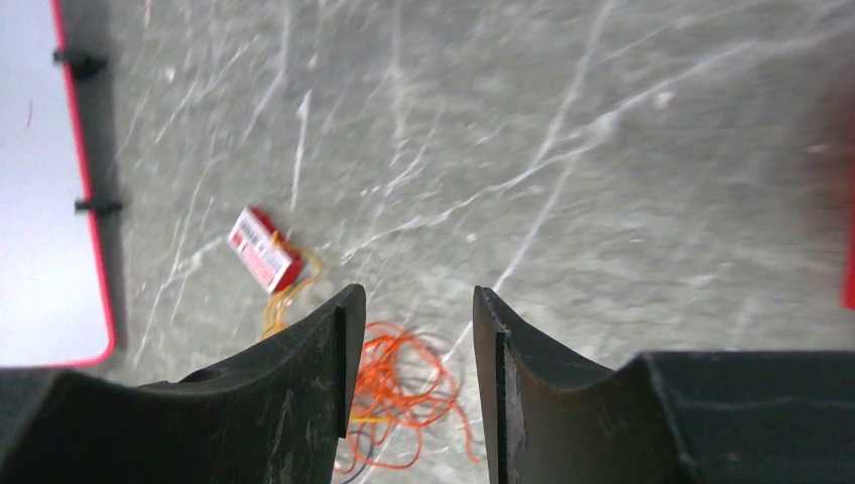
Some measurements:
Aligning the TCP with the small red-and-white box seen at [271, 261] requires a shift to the left.
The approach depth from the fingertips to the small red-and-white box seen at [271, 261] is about 136mm.
